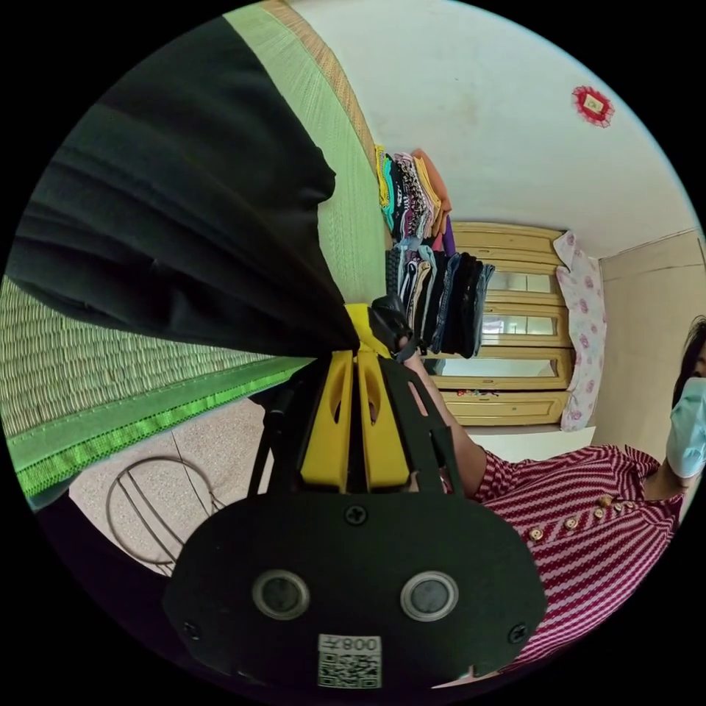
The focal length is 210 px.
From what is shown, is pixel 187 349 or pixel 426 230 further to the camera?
pixel 426 230

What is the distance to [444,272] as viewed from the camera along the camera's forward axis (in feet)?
2.208

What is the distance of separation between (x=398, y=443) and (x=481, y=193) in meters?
1.587

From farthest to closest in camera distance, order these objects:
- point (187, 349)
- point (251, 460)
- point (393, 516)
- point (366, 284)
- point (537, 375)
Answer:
1. point (537, 375)
2. point (251, 460)
3. point (366, 284)
4. point (187, 349)
5. point (393, 516)

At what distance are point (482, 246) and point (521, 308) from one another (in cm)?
56.2

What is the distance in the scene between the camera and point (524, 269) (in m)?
1.193

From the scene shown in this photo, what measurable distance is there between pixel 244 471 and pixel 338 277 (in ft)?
2.628

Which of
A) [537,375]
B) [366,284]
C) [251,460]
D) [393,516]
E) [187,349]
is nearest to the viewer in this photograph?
[393,516]

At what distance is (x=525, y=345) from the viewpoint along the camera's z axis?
1308 mm

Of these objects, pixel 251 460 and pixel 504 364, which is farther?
pixel 504 364

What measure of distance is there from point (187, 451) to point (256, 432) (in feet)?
1.037

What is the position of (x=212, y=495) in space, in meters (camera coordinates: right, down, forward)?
(-0.510, 0.477, 0.541)

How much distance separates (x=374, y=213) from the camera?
1.989ft

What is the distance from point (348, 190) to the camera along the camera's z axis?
1.223 feet

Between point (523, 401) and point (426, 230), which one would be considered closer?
point (426, 230)

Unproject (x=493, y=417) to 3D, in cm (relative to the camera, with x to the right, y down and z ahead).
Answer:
(110.8, 45.5, 143.4)

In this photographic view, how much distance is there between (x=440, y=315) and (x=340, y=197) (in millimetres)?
551

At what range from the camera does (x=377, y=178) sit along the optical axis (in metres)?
0.664

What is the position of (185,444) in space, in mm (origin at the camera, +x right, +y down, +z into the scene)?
(-524, 256, 479)

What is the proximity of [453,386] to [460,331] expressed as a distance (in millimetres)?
882

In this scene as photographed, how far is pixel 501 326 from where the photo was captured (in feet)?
4.529

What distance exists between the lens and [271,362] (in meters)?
0.172

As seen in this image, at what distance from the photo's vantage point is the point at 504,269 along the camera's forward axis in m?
1.258
